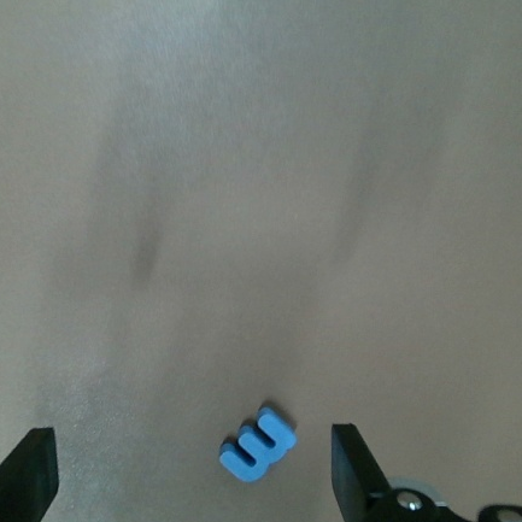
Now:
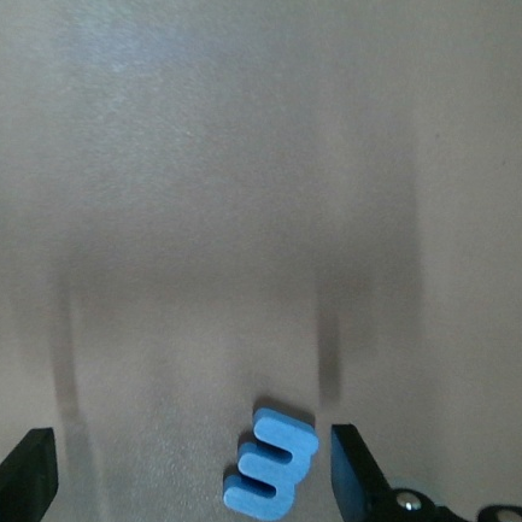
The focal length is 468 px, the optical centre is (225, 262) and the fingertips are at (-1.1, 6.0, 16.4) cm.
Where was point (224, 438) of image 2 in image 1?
[228, 416]
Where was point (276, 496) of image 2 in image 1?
[255, 466]
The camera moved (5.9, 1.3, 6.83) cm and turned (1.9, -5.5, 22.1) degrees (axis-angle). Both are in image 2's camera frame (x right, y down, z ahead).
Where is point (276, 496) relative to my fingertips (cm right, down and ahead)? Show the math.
Match in image 1: (255, 466)
Lens distortion: small
Without the rotation = (255, 466) rotated by (-1.9, 5.5, -22.1) degrees = (381, 452)
Shift in x = 381 - 276 = 105 px
Pixels from centre = 381 - 225 = 156 px
Depth = (focal length * move right - pixels from centre * move ahead) / shift = (468 * 5.9 - 156 * 6.83) / 105 = (2761.2 - 1065.48) / 105 = 1695.72 / 105 = 16.1 cm
Right of the camera = (x - centre x) * depth / focal length = (276 - 225) * 16.1 / 468 = 1.8 cm
Down from the camera = (y - centre y) * depth / focal length = (496 - 262) * 16.1 / 468 = 8.1 cm
From the fingertips = (right, down, depth) - fingertips = (1.8, 8.1, 16.1) - (-1.1, 6.0, 16.4) = (2.9, 2.1, -0.3) cm
Between the fingers? no
